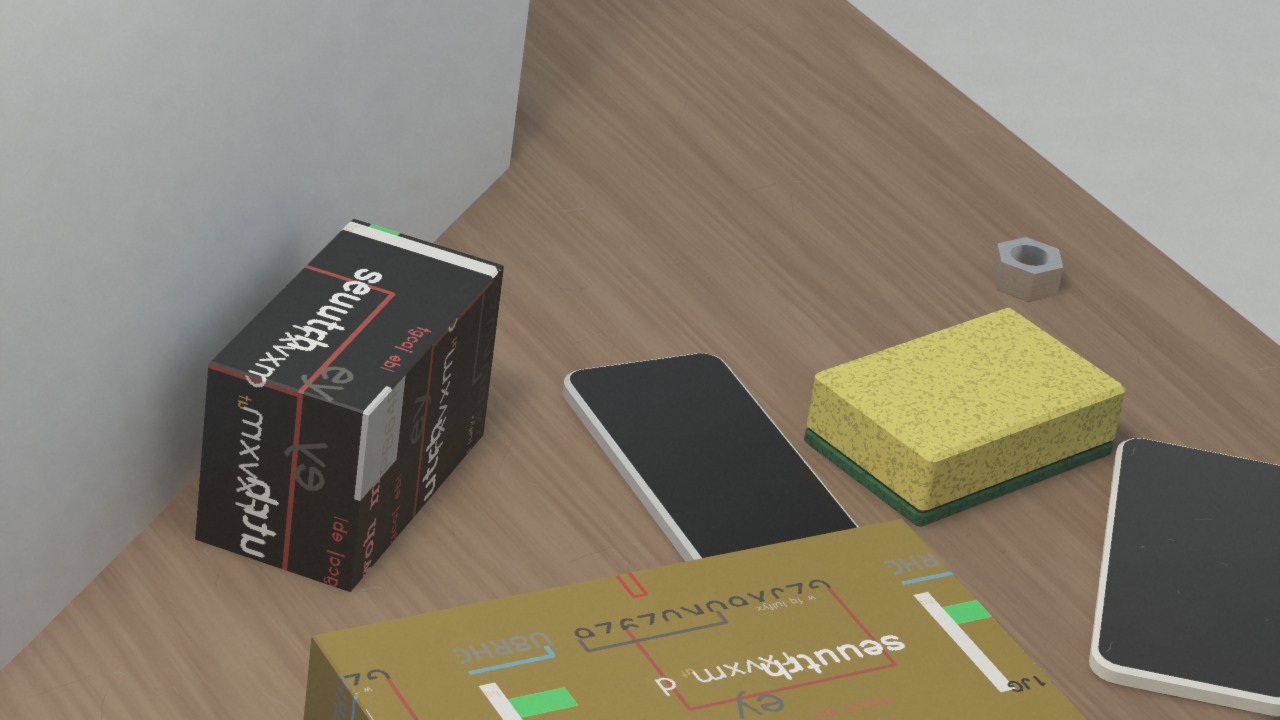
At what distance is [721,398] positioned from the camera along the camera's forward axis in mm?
1457

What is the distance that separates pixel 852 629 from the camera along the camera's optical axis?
4.076ft

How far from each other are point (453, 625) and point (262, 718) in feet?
0.298

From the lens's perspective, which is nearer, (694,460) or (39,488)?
(39,488)

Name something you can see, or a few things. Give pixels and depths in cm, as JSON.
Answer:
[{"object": "phone", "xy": [702, 455], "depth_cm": 142.2}, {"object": "sponge", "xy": [963, 415], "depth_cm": 142.4}]

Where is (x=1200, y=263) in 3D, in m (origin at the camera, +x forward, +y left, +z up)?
(3.008, -0.440, 0.076)

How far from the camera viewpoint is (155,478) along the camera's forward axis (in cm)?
134.8

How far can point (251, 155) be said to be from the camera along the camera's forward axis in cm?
133.9

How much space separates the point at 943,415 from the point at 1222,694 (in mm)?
157

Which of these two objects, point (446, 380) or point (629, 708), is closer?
point (629, 708)

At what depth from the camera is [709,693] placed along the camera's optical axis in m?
1.203

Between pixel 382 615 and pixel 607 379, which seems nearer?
pixel 382 615

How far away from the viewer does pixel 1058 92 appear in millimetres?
3227

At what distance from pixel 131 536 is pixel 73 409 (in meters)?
0.093

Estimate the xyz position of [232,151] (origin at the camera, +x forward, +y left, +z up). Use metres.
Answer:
(1.322, 0.141, 0.072)

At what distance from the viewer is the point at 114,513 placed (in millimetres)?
1323

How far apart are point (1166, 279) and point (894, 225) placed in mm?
115

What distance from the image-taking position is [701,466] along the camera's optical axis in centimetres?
141.5
